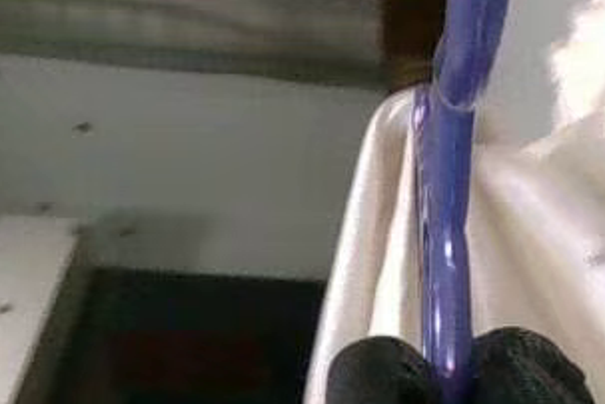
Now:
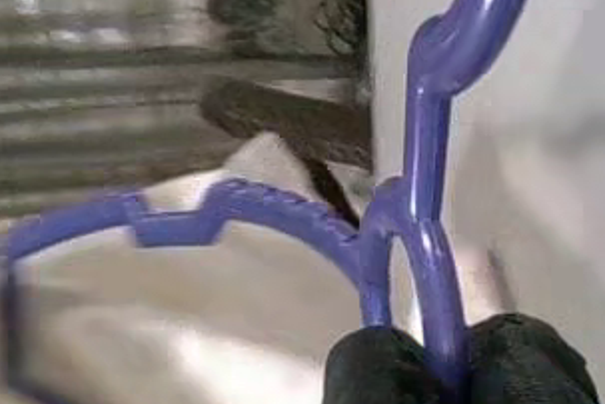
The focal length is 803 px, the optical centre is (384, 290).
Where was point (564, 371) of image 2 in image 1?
on the gripper
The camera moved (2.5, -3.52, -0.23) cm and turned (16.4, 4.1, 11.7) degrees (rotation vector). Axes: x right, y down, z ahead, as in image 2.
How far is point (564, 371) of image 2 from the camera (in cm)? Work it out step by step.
Match in image 1: it moves with the camera, so can't triangulate
Depth by eye ≈ 8.4 cm
